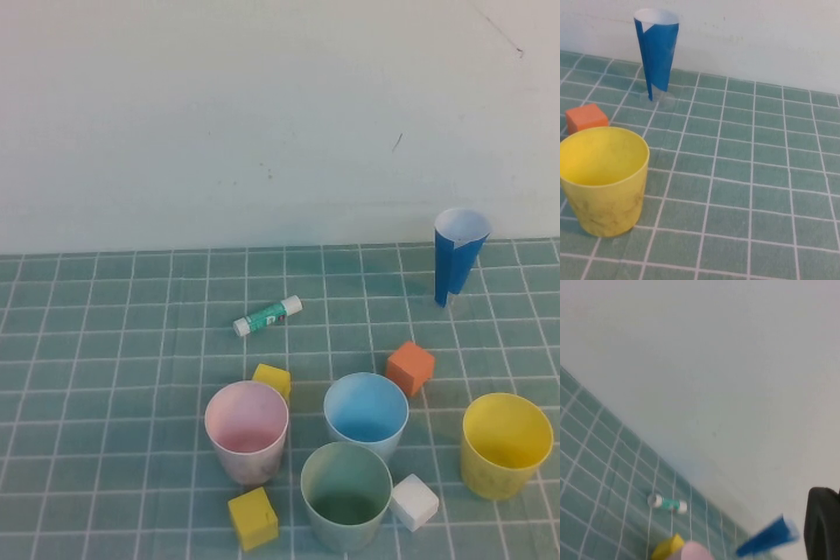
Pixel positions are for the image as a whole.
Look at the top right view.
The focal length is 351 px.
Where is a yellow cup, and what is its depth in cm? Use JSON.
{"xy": [604, 178], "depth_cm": 31.7}
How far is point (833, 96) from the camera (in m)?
0.537
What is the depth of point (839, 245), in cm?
33.6
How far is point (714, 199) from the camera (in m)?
0.351
